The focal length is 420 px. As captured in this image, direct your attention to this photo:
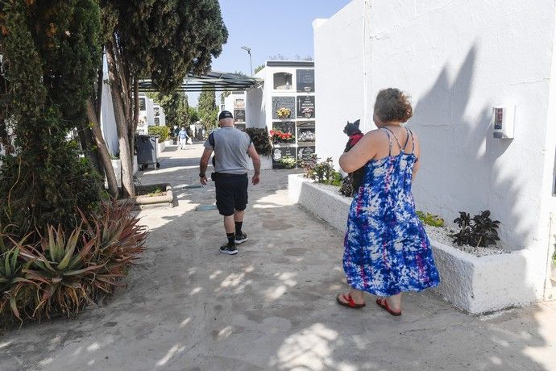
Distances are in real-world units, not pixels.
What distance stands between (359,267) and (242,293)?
1156 mm

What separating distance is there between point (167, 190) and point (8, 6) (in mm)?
5657

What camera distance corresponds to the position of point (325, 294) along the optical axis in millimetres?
3676

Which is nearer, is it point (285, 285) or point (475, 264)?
point (475, 264)

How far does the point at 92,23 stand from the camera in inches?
161

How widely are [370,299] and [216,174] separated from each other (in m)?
2.27

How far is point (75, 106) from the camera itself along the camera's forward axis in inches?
150

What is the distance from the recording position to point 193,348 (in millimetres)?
2879

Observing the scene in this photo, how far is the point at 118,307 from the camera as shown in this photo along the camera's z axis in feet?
11.7

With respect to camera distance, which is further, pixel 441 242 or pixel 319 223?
pixel 319 223

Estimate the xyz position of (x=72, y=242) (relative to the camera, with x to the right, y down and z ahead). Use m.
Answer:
(-1.61, 0.45, 3.29)

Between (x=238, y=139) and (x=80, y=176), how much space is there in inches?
68.1

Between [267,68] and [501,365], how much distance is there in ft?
37.8

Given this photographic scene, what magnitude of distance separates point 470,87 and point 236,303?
284cm

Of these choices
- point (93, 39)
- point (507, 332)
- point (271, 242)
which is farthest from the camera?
point (271, 242)

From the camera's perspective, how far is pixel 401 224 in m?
3.08

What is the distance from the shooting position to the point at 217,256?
4805 mm

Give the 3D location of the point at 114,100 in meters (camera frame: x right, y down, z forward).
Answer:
(-3.08, -1.60, 7.85)

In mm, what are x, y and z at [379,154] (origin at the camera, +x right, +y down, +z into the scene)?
(709, -217, 2932)

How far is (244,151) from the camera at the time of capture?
4.88 metres

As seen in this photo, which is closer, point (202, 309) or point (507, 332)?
point (507, 332)

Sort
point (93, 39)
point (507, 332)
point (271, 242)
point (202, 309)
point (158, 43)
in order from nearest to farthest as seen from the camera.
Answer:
point (507, 332) → point (202, 309) → point (93, 39) → point (271, 242) → point (158, 43)

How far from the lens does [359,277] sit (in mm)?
3189
